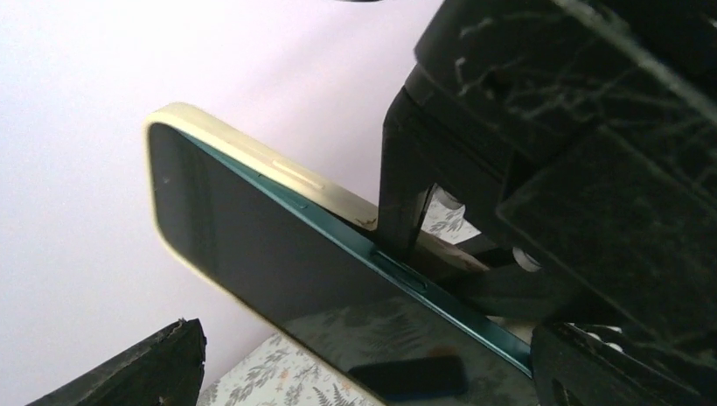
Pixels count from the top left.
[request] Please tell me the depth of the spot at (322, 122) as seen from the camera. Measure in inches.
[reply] 17.2 inches.
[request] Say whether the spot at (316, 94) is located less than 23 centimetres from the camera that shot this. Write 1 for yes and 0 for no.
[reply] 0
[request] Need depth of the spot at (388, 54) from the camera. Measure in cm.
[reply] 43.6 centimetres.
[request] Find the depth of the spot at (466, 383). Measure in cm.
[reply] 11.3 centimetres.
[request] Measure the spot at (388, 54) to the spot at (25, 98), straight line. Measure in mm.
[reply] 345 millimetres.
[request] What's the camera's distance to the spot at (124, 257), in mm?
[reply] 403 millimetres.
